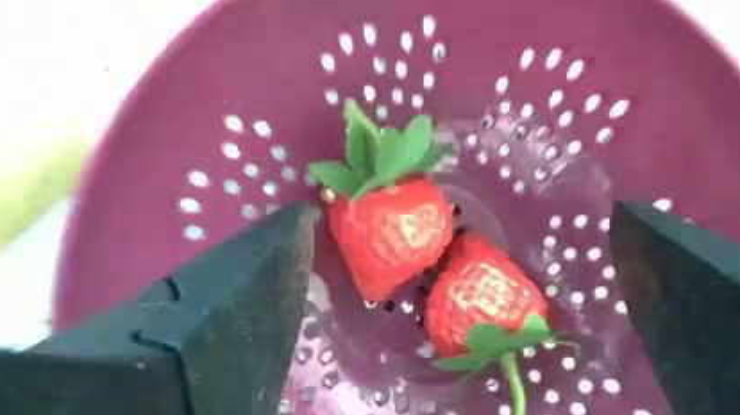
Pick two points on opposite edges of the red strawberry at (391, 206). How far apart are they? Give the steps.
Real span ≈ 5.0 cm
Opposite edges: (355, 102), (416, 274)
Span in pixels = sqrt((416 - 355)^2 + (274 - 102)^2) = 182 px
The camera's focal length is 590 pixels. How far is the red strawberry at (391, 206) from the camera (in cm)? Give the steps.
Depth = focal length * real span / span in pixels = 590 * 5.0 / 182 = 16.2 cm
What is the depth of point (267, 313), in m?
0.08
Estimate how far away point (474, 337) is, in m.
0.15
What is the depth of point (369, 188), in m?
0.16
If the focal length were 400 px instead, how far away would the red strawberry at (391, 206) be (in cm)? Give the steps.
Depth = focal length * real span / span in pixels = 400 * 5.0 / 182 = 11.0 cm
